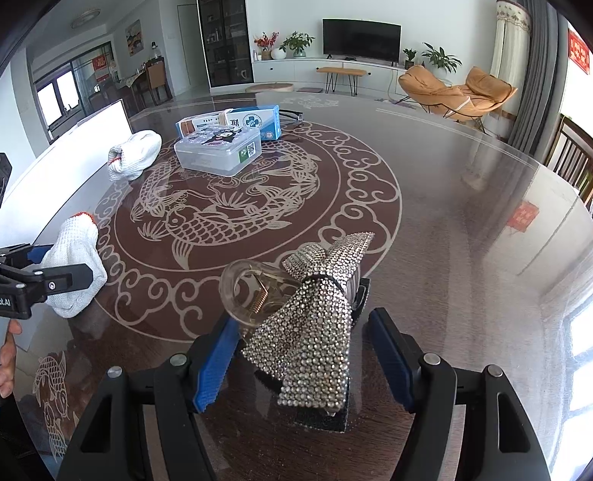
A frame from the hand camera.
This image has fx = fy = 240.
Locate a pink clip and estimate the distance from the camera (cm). The camera can't see the pink clip from here.
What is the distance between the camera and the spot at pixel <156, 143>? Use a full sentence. The spot at pixel <156, 143> lies at roughly 26.1 cm from the camera.
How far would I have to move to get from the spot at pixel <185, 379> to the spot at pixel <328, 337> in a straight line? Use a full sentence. Measured in 3D, the distance from the spot at pixel <185, 379> to the spot at pixel <328, 337> is 5.5 cm.
